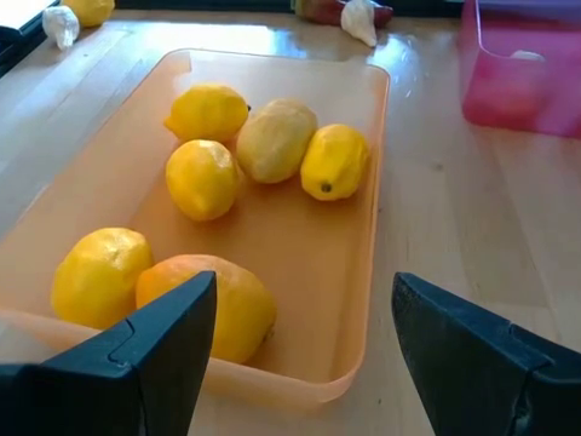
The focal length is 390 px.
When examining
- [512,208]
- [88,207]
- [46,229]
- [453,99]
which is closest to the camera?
[46,229]

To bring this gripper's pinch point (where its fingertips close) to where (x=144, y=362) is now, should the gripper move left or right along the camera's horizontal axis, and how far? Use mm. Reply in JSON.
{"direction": "left", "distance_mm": 27}

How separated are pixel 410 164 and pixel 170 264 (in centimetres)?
22.2

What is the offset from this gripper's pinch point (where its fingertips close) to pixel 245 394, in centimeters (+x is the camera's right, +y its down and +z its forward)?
(-2.8, 7.0, 8.8)

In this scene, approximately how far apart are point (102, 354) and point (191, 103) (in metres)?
0.28

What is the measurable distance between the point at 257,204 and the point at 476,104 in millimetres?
219

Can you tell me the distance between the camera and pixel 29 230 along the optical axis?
214mm

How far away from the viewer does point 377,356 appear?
222 millimetres

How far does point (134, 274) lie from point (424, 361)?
16.3cm

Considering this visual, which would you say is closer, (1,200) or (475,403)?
(475,403)

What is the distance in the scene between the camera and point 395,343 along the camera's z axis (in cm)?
22.8

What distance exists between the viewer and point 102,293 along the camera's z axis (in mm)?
194

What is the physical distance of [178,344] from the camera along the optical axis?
0.07 metres

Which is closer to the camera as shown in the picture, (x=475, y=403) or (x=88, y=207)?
(x=475, y=403)

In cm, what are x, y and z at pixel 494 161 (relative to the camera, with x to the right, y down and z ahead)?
(16.9, -4.7, 33.4)

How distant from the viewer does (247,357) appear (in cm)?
18.8

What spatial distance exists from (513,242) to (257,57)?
244mm

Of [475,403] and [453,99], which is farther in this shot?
[453,99]

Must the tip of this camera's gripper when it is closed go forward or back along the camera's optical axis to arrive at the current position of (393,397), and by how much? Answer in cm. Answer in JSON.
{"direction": "forward", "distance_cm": 9.8}

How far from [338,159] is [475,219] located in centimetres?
11.1

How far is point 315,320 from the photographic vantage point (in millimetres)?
234

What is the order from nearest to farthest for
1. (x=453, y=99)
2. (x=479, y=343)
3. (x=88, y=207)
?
(x=479, y=343)
(x=88, y=207)
(x=453, y=99)

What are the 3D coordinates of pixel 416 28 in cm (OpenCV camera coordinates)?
(16.1, -24.2, 50.8)

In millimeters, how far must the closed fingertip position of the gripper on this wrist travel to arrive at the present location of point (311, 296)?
139

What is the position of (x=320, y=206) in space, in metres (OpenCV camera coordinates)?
(0.022, -0.009, 0.296)

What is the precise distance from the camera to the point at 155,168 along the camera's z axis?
1.045 ft

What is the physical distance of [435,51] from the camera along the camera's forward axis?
46.5 centimetres
